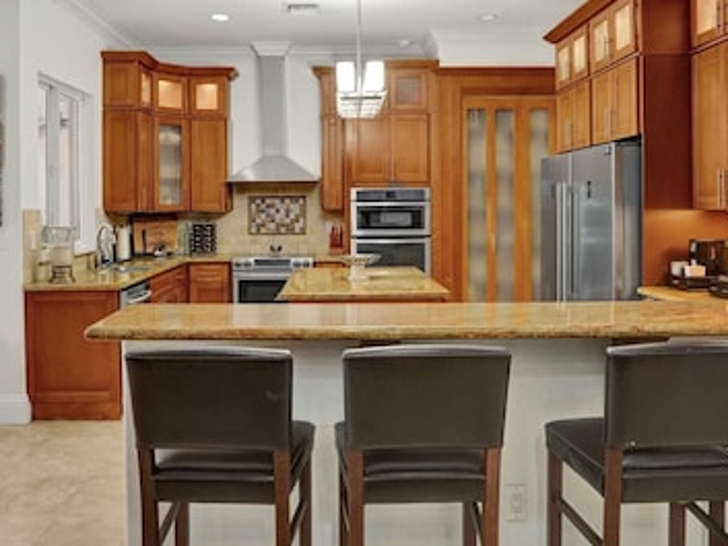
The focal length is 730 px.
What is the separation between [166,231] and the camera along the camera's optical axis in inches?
270

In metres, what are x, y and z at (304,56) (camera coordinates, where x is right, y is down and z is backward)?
(-0.56, -2.03, -6.67)

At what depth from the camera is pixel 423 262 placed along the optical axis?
6349 millimetres

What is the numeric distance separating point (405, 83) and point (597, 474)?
5017 millimetres

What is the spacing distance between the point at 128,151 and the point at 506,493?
183 inches

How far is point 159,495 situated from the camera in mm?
1862

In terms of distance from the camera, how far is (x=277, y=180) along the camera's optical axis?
6598mm

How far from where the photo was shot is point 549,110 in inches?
247

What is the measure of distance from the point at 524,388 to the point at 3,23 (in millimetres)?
3782

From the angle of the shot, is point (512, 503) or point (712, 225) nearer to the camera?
point (512, 503)

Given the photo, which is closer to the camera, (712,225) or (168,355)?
(168,355)

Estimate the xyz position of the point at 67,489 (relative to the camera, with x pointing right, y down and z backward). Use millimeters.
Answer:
(-1422, 1028, -3537)

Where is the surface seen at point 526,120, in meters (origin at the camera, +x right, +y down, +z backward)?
(1.40, -1.33, -6.27)

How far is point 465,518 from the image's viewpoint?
84.5 inches

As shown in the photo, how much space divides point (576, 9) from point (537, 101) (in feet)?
3.59

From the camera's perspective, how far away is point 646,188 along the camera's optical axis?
412 cm

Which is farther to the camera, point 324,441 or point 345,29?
point 345,29

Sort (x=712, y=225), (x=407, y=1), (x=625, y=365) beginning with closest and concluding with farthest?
(x=625, y=365)
(x=712, y=225)
(x=407, y=1)

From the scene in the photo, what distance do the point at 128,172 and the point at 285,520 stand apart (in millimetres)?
4716

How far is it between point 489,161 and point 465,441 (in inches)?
188

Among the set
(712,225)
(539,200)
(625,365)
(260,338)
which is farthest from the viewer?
(539,200)

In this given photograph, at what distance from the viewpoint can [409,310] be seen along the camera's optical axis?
2.33 m

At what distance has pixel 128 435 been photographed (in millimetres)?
2346
